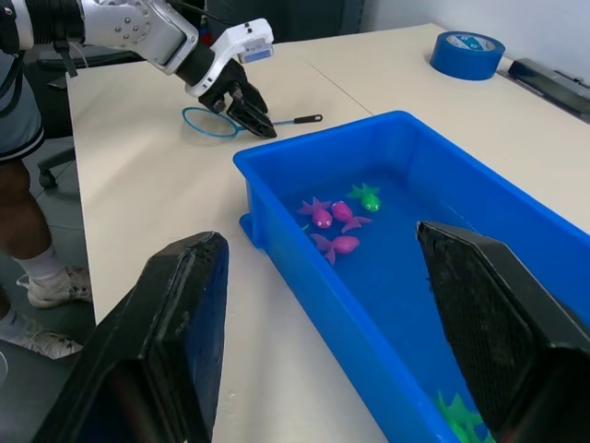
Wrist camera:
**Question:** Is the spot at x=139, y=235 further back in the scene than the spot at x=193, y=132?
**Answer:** No

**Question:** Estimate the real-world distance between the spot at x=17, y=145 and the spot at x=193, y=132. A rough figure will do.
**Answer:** 0.34m

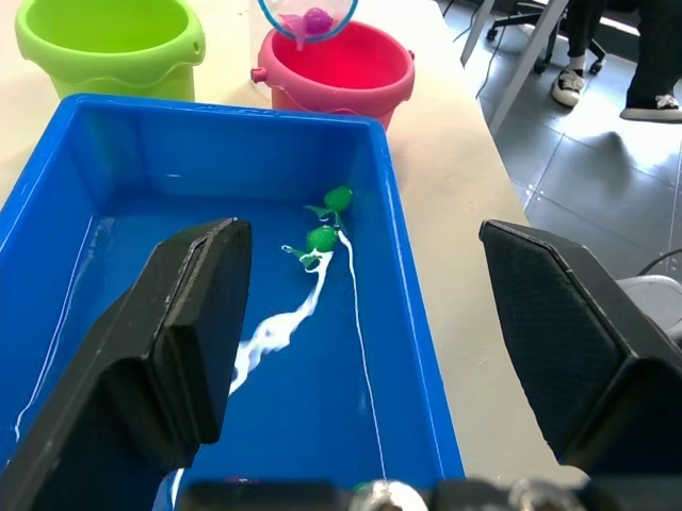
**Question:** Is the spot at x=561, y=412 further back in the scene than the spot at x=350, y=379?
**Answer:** No

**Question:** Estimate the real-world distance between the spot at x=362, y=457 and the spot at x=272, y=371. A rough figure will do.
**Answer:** 0.06m

